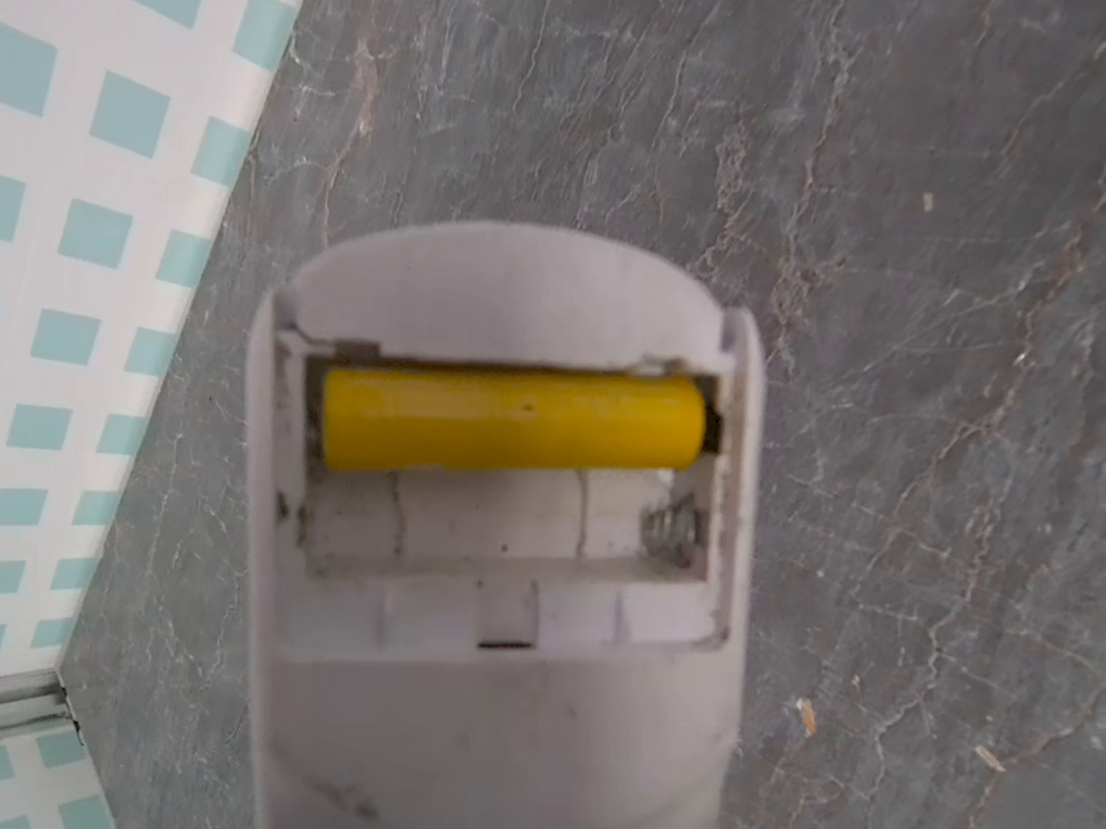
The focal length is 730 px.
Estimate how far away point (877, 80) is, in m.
0.178
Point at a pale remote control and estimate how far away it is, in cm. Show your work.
Position in the image: (499, 781)
Endpoints: (250, 707), (741, 707)
Apparent size = 741 - 250 = 491 px
Physical size ~ 5.5 cm
Depth = focal length * physical size / apparent size = 730 * 5.5 / 491 = 8.2 cm
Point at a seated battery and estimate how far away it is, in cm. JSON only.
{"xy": [515, 419], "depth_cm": 7.9}
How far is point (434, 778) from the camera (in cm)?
8.0
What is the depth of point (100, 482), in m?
0.483
